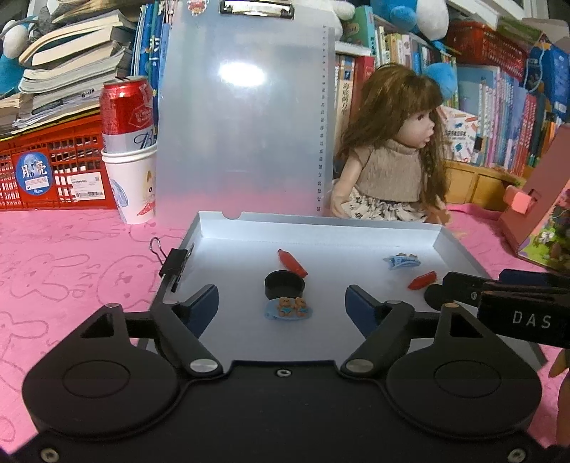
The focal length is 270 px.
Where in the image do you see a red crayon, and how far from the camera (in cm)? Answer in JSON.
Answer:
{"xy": [292, 263], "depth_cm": 25.1}

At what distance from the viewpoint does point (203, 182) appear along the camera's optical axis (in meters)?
0.31

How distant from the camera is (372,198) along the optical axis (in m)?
0.35

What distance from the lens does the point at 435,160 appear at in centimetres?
32.5

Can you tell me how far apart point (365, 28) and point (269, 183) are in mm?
306

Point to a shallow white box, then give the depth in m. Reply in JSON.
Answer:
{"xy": [320, 229], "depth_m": 0.288}

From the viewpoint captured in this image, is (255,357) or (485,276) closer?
(255,357)

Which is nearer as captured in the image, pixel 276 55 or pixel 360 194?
pixel 276 55

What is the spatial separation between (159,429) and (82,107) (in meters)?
0.37

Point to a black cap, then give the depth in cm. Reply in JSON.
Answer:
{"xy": [284, 284], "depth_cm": 22.3}

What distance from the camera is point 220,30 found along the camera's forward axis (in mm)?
271

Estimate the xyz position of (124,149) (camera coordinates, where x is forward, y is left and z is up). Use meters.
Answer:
(0.253, 0.179, 0.084)

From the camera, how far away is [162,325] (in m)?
0.08

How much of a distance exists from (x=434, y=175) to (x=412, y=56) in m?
0.24

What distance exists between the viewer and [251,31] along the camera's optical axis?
27.9cm

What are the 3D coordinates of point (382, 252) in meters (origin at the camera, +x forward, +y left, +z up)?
(0.286, -0.112, -0.032)

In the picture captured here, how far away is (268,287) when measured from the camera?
21.8cm

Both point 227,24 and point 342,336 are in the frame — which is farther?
point 227,24

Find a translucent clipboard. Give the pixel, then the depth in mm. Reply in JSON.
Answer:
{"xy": [246, 118], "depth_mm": 307}

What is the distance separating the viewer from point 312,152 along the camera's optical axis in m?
0.32

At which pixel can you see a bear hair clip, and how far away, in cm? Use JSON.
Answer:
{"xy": [289, 308], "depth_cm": 20.2}

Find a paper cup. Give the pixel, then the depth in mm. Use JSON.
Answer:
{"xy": [130, 156], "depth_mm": 260}

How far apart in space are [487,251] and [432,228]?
0.424 feet
